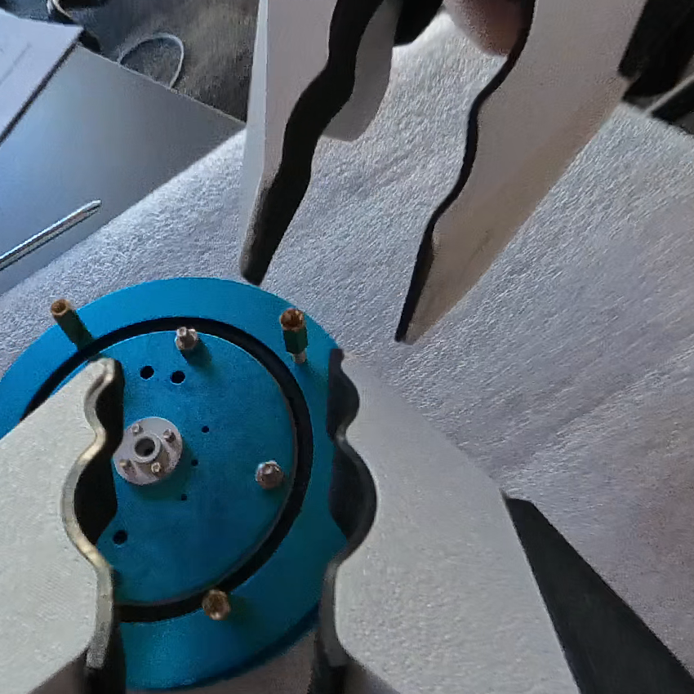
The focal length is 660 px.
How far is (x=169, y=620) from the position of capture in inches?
5.87

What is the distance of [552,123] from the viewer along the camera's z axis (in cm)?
14.4

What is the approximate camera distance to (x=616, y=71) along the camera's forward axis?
0.142m

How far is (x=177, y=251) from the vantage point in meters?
0.245

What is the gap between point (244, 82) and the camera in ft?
4.645

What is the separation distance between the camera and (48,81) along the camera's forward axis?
0.319 meters
